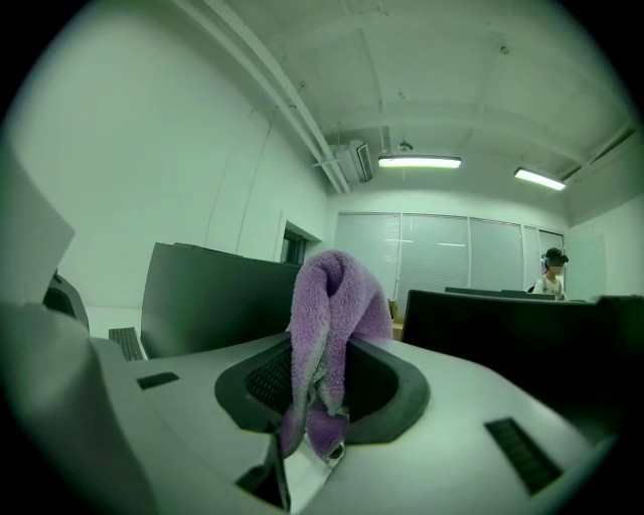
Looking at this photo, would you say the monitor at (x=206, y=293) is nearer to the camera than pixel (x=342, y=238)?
yes
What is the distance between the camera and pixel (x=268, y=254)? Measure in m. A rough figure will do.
It's about 1.7 meters away.
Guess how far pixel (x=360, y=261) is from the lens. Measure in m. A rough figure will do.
Estimated at 2.6 meters.
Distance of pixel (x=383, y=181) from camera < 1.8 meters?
no
